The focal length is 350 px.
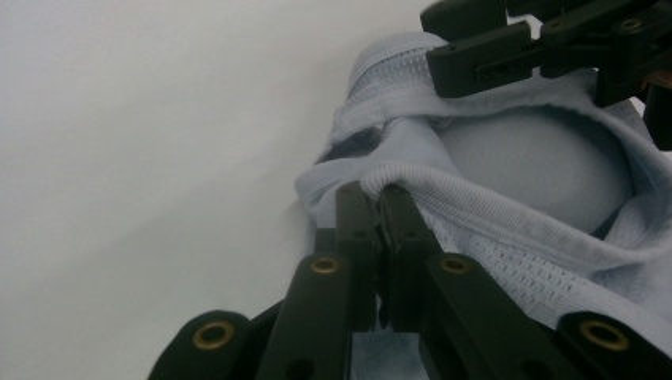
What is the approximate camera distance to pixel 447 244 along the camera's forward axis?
4.91 inches

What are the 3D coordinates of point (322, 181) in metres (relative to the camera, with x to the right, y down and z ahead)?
(-0.006, -0.004, 0.162)

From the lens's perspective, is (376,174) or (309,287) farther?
(376,174)

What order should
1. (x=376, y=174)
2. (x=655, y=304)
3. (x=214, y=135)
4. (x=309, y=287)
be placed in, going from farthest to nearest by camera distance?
(x=214, y=135) > (x=655, y=304) > (x=376, y=174) > (x=309, y=287)

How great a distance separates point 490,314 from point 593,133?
166 millimetres

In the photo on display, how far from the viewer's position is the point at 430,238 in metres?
0.08

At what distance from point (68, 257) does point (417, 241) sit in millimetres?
152

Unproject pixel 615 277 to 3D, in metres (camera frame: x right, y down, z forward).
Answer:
(0.121, 0.038, 0.148)

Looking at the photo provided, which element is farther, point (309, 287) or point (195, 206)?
point (195, 206)

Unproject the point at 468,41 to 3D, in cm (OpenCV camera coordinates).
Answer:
(4.9, -5.5, 12.7)

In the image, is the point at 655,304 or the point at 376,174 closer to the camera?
the point at 376,174

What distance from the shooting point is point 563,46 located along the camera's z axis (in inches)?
4.14

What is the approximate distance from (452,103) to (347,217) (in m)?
0.10

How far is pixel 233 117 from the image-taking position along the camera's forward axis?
0.683 ft

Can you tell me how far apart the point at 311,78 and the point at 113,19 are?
13.0cm

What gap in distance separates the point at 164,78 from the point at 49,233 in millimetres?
106

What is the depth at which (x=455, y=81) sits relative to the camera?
5.51 inches

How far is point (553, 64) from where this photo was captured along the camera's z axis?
0.12 metres

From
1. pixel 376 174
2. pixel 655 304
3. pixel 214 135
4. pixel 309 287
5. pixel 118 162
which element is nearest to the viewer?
pixel 309 287

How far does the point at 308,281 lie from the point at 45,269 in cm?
13.9

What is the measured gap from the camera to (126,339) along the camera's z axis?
5.50 inches

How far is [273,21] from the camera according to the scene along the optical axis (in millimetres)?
262

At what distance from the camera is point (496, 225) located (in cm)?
12.4
